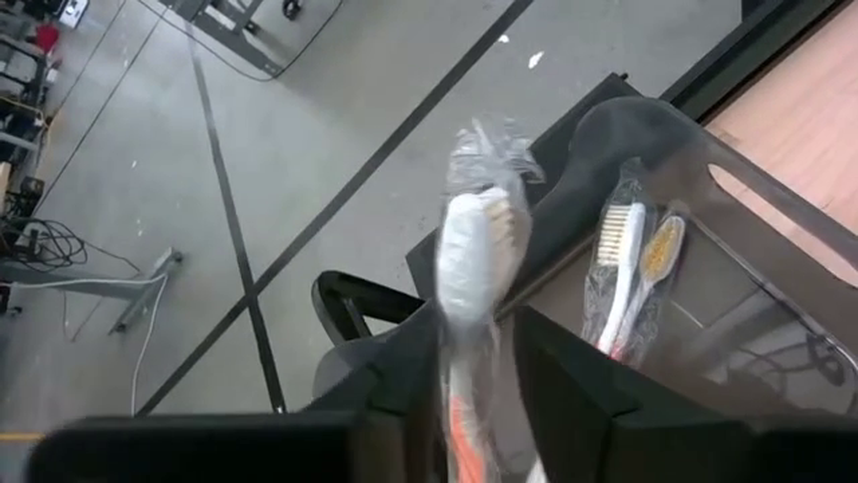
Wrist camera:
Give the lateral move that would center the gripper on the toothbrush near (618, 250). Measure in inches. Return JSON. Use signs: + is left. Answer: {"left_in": -2.8}
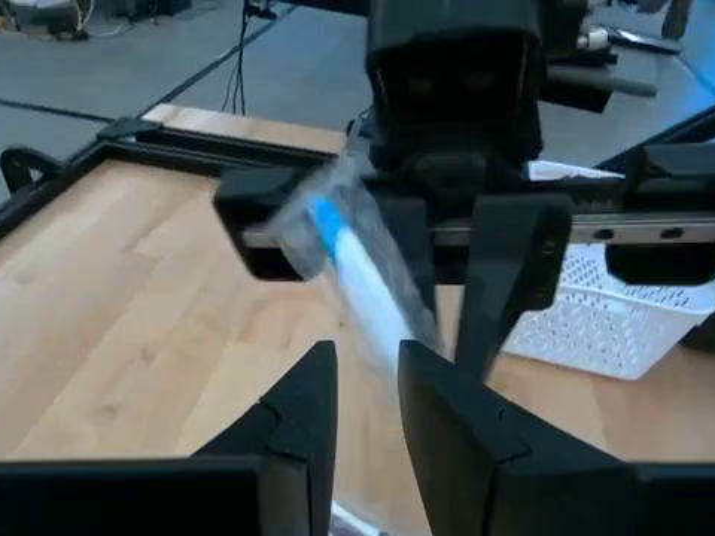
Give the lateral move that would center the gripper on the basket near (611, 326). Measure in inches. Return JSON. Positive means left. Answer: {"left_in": -7.6}
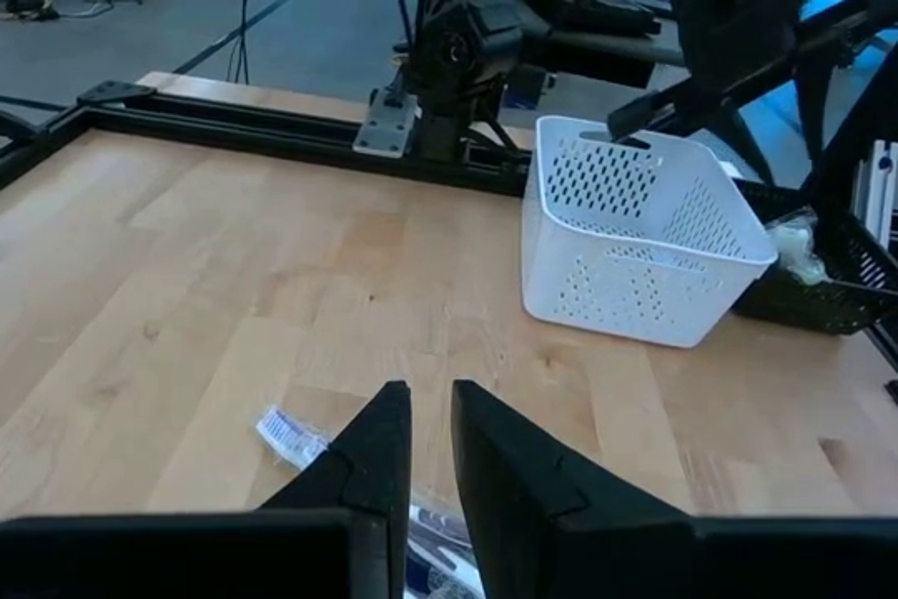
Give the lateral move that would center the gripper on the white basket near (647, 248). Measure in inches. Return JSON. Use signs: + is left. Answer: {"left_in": -6.1}
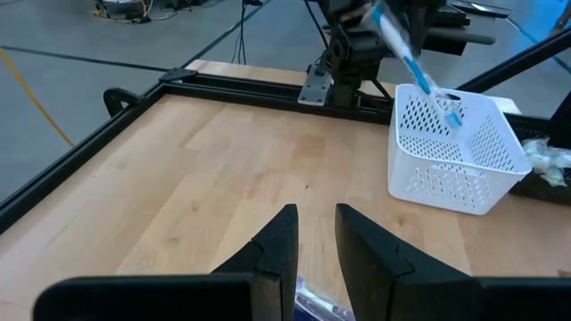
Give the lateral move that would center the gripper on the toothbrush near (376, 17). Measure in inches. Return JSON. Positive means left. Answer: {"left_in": -3.3}
